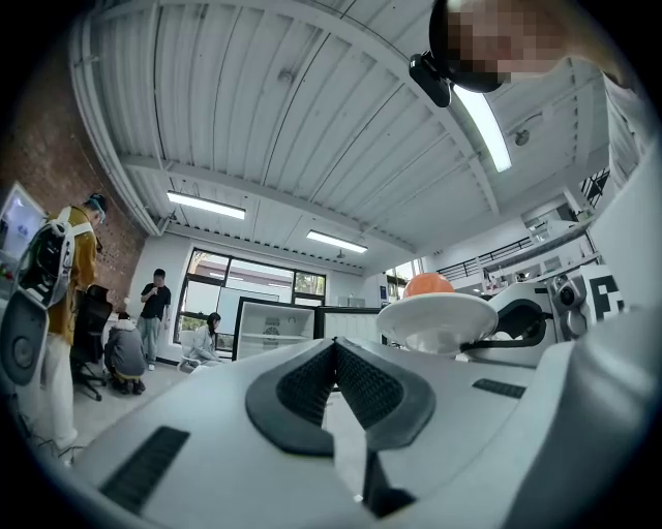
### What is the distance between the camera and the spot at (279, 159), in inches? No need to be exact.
roughly 62 in

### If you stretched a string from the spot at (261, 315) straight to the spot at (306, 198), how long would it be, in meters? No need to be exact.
roughly 1.85 m

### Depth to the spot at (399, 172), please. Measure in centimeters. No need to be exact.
roughly 170 cm

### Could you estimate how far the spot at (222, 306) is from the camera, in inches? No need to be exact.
roughly 109 in

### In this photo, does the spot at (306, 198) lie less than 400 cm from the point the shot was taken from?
yes

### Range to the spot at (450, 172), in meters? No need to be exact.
roughly 1.53 m

